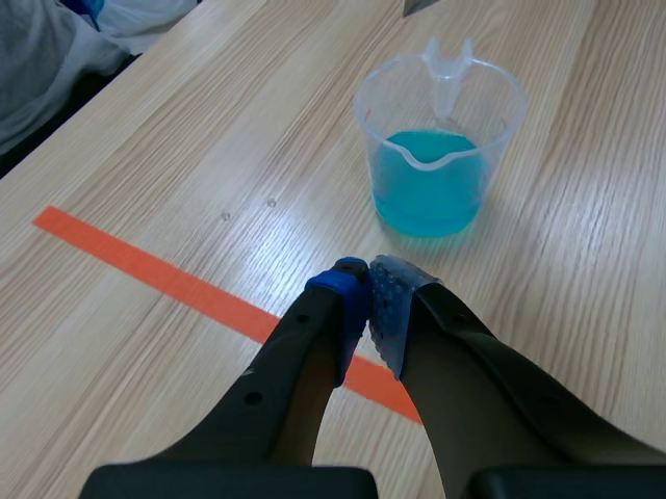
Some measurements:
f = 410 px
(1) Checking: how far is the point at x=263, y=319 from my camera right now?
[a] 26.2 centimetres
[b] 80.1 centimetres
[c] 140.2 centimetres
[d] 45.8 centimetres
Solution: a
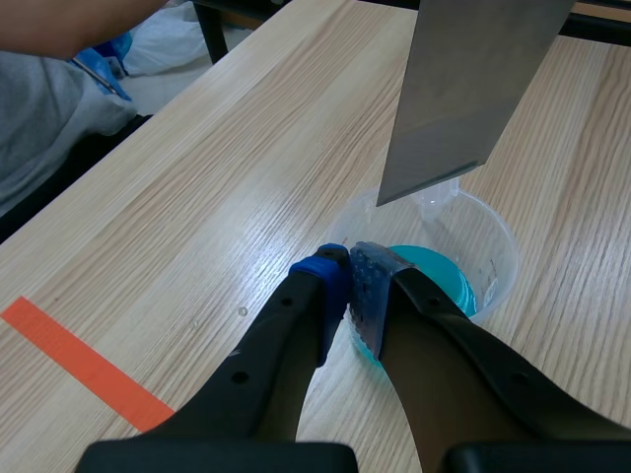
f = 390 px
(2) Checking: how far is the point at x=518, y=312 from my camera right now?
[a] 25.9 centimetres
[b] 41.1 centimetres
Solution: a
